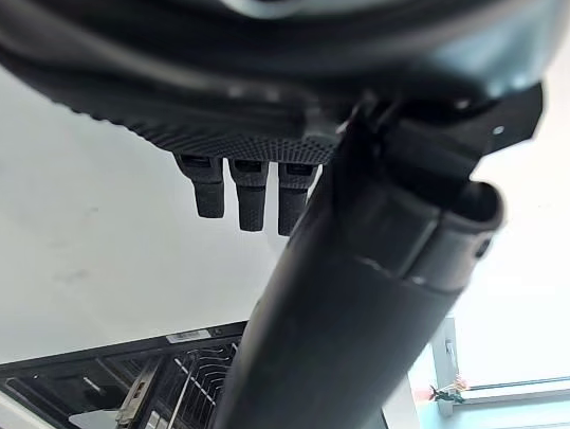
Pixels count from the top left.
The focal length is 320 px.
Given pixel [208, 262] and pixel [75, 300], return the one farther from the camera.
Given pixel [208, 262] and pixel [75, 300], the farther one from the lens is pixel [75, 300].

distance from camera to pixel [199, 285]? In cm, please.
The distance between the camera and pixel [199, 285] comes out to 35.1 centimeters.

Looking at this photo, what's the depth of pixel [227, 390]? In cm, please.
The range from the camera to pixel [227, 390] is 7.8 centimeters.

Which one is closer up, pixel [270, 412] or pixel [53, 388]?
Out of pixel [270, 412] and pixel [53, 388], closest to the camera is pixel [270, 412].

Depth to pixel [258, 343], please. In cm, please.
The scene depth at pixel [258, 343] is 6.7 centimeters.

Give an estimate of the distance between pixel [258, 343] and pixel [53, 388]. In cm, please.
Measured in 3D, the distance from pixel [258, 343] to pixel [53, 388] is 67.1 centimeters.

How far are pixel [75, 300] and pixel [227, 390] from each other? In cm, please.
Going straight from pixel [75, 300] to pixel [227, 390] covers 40.5 centimeters.

